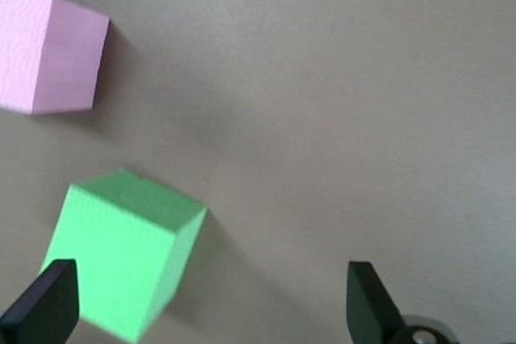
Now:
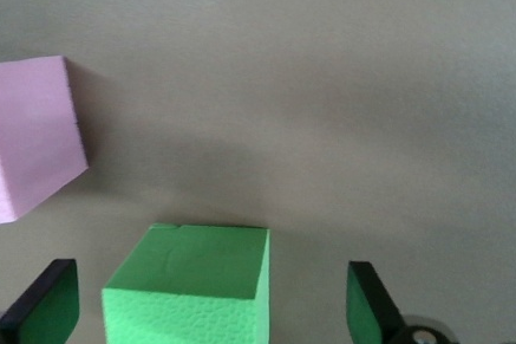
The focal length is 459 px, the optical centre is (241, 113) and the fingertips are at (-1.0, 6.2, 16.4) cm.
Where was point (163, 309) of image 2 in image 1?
[107, 215]
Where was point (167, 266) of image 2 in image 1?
[121, 193]
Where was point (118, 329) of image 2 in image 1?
[68, 218]
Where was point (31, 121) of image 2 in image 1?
[70, 51]
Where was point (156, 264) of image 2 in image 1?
[114, 189]
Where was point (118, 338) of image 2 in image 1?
[65, 226]
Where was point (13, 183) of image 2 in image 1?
[41, 87]
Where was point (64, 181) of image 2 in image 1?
[73, 106]
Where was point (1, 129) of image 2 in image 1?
[49, 46]
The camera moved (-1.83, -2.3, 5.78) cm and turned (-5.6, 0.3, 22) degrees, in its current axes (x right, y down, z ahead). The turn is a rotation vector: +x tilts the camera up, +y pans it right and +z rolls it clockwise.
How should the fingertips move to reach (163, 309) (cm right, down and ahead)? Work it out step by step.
Same point in image 1: (107, 215)
Lens distortion: small
With the camera's turn undone = (107, 215) rotated by (5.6, -0.3, -22) degrees = (146, 212)
Parallax in y = 212 - 309 = -97 px
Pixels from centre = 212 - 113 = 99 px
Depth = (focal length * move down - pixels from centre * move ahead) / parallax = (459 * (-2.3) - 99 * 5.78) / (-97) = (-1055.7 - 572.22) / (-97) = -1627.92 / (-97) = 16.8 cm
Right of the camera = (x - centre x) * depth / focal length = (163 - 241) * 16.8 / 459 = -2.9 cm
Down from the camera = (y - centre y) * depth / focal length = (309 - 113) * 16.8 / 459 = 7.2 cm
From the fingertips = (right, down, depth) - fingertips = (-2.9, 7.2, 16.8) - (-1.0, 6.2, 16.4) = (-1.9, 1.0, 0.4) cm
Between the fingers? yes
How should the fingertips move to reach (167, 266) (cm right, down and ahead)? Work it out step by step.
Same point in image 1: (121, 193)
Lens distortion: small
With the camera's turn undone = (121, 193) rotated by (5.6, -0.3, -22) degrees = (150, 187)
Parallax in y = 187 - 266 = -79 px
Pixels from centre = 187 - 113 = 74 px
Depth = (focal length * move down - pixels from centre * move ahead) / parallax = (459 * (-2.3) - 74 * 5.78) / (-79) = (-1055.7 - 427.72) / (-79) = -1483.42 / (-79) = 18.8 cm
Right of the camera = (x - centre x) * depth / focal length = (167 - 241) * 18.8 / 459 = -3.0 cm
Down from the camera = (y - centre y) * depth / focal length = (266 - 113) * 18.8 / 459 = 6.3 cm
From the fingertips = (right, down, depth) - fingertips = (-3.0, 6.3, 18.8) - (-1.0, 6.2, 16.4) = (-2.0, 0.1, 2.4) cm
Between the fingers? no
